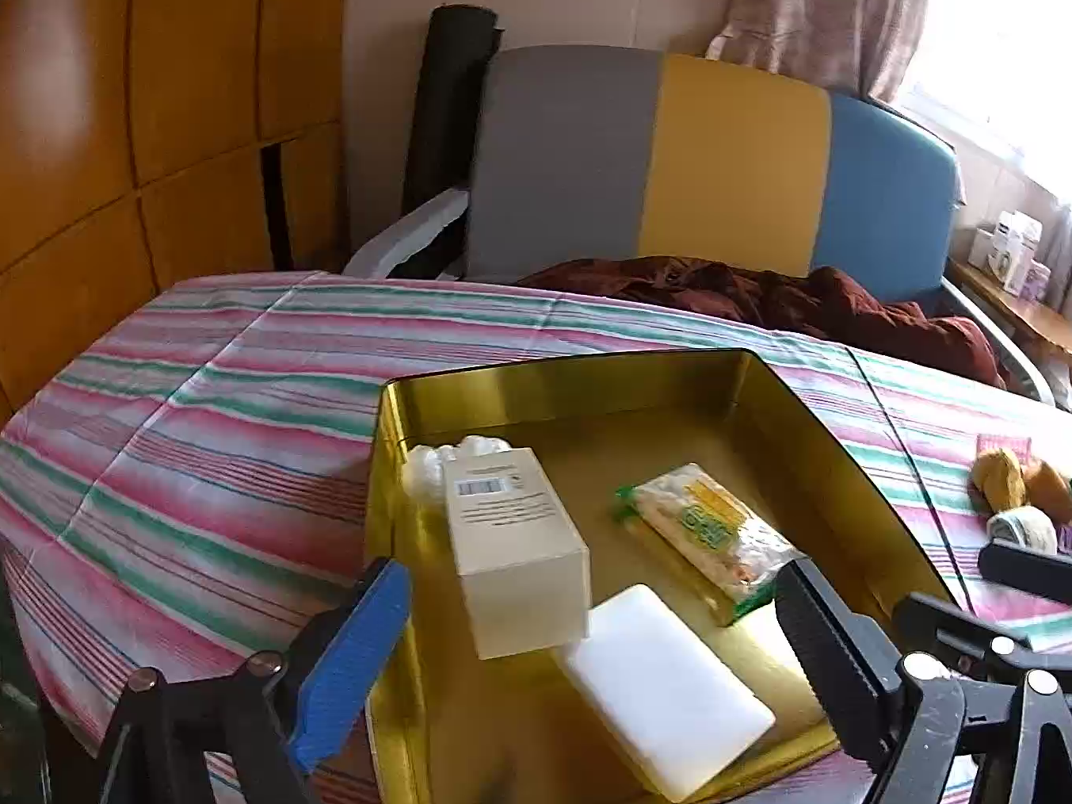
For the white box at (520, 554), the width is 50mm.
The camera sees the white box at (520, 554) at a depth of 181mm.
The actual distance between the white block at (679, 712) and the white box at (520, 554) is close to 96mm.
